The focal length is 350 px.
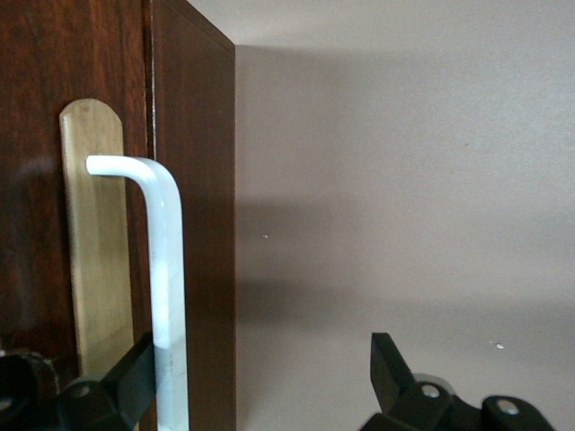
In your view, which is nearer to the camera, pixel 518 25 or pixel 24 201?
pixel 24 201

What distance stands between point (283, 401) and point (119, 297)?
20.1 centimetres

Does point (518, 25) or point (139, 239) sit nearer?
point (139, 239)

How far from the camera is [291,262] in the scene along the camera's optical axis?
28.0cm

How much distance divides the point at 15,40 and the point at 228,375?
0.857 ft

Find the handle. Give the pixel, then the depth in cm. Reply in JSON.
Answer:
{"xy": [167, 261], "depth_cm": 13.1}

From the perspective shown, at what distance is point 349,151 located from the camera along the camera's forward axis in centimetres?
25.8

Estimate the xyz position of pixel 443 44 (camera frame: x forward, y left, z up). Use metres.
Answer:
(0.233, -0.103, 0.118)

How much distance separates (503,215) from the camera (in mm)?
238

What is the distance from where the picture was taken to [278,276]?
28.4 cm

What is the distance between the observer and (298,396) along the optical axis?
0.965 ft

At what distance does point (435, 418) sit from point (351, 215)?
18.0cm

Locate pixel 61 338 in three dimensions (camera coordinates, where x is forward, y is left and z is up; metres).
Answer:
(0.131, 0.087, -0.045)

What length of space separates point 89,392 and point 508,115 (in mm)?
270

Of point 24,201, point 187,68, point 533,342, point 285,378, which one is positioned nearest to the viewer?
point 24,201

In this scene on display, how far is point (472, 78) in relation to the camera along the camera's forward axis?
0.760ft

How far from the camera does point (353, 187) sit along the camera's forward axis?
0.855ft

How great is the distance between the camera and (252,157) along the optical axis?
27.7 cm
